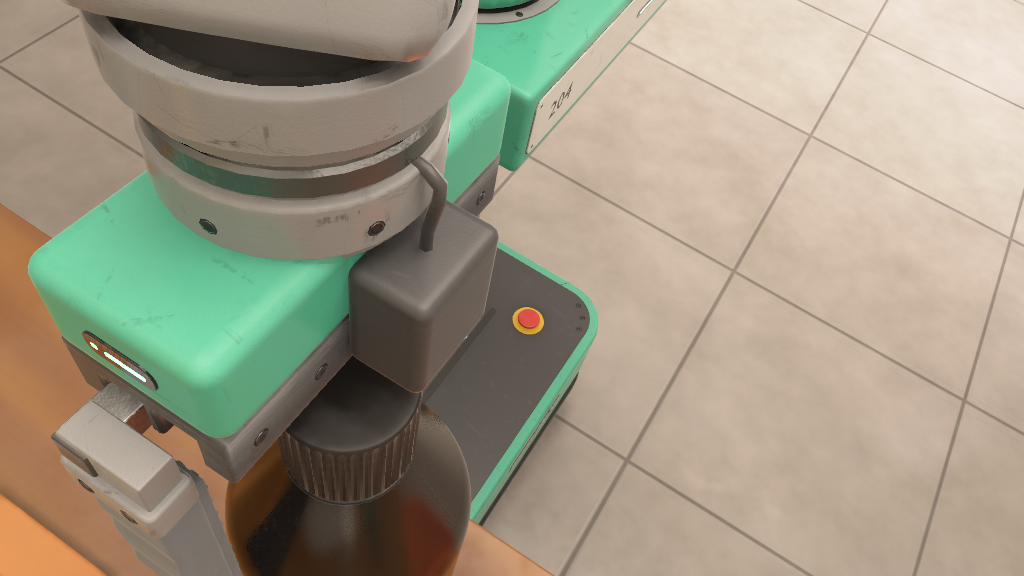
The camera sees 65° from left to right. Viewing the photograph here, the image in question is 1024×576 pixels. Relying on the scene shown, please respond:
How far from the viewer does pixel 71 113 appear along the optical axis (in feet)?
5.306

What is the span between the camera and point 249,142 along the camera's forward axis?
0.130m

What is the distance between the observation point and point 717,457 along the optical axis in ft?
4.623

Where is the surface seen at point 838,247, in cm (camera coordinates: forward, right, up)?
(173.3, 70.5, 8.7)

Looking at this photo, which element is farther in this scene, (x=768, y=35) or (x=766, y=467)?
(x=768, y=35)

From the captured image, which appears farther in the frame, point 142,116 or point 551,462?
point 551,462

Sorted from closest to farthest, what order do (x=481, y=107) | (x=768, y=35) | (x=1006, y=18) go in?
(x=481, y=107) → (x=768, y=35) → (x=1006, y=18)

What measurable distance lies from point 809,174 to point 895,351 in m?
0.467

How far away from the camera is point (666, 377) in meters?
1.484

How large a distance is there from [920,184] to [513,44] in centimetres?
161.4

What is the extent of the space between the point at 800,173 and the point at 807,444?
0.685 m

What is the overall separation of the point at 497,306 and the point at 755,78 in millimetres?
1160

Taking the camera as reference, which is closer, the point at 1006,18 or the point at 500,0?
the point at 500,0

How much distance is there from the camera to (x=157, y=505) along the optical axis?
176 millimetres

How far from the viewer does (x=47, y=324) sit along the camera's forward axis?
0.498m

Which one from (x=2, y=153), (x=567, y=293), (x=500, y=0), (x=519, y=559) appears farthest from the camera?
(x=2, y=153)

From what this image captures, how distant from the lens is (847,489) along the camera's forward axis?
4.635ft

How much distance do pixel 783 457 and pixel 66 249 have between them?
1429mm

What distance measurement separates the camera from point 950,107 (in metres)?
2.066

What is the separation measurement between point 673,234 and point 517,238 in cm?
33.5

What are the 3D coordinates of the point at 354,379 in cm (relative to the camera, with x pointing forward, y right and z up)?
(22.4, -4.4, -2.6)

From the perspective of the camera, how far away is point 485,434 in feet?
3.584

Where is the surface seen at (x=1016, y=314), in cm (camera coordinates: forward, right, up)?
(170.3, 107.1, -5.6)
